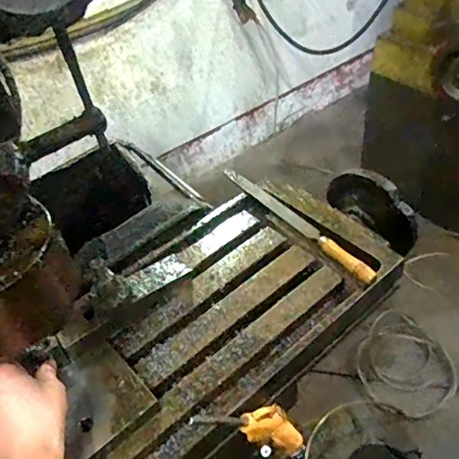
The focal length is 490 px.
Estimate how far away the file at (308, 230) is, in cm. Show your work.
Endpoints: (223, 173), (373, 282)
Actual size ≈ 25.1 cm
Size in the image = √((373 - 223)² + (282 - 173)²) = 185 px
Depth = focal length × actual size / size in the image = 490 × 25.1 / 185 = 66.5 cm
